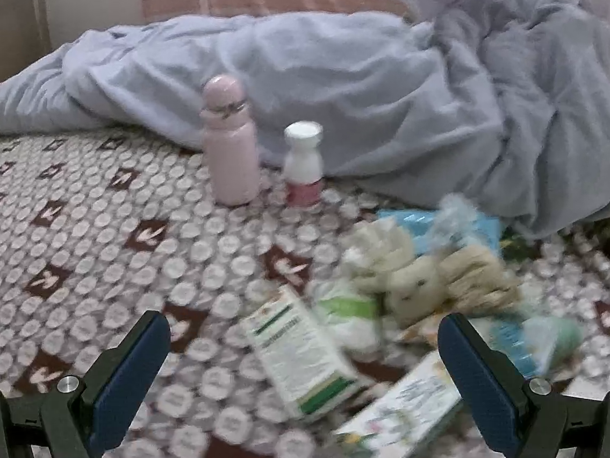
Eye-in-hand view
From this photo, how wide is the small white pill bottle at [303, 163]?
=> Roughly 47 mm
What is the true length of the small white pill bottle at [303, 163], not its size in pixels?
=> Roughly 109 mm
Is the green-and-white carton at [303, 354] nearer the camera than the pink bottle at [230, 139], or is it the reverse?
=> The green-and-white carton
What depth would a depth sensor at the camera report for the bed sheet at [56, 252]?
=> Roughly 351 mm
